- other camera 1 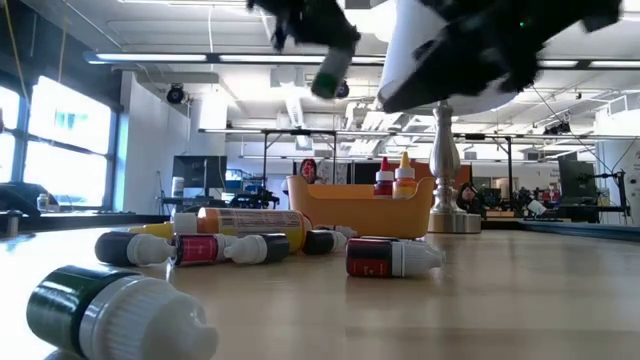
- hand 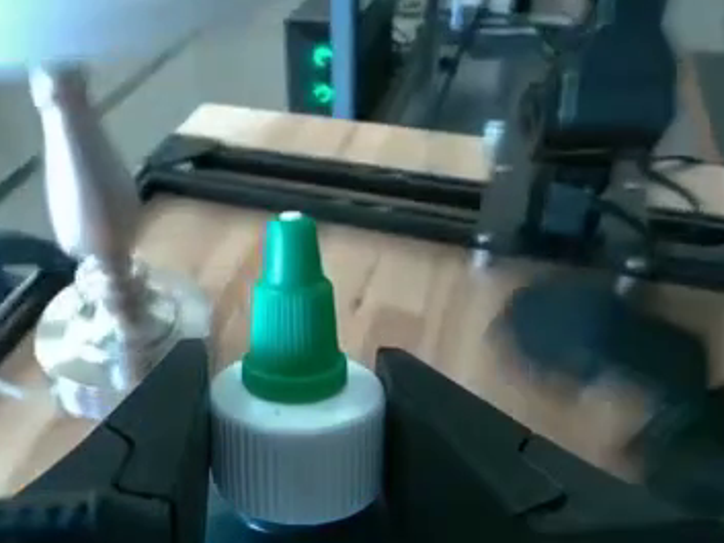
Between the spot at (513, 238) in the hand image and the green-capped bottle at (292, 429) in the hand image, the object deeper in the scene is the spot at (513, 238) in the hand image.
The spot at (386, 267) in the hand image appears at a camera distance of 57 centimeters.
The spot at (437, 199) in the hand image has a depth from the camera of 65 centimeters.
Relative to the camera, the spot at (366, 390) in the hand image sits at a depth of 10 centimeters.
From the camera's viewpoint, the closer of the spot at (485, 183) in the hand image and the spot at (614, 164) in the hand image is the spot at (614, 164) in the hand image.
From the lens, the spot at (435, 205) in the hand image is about 64 centimeters away.
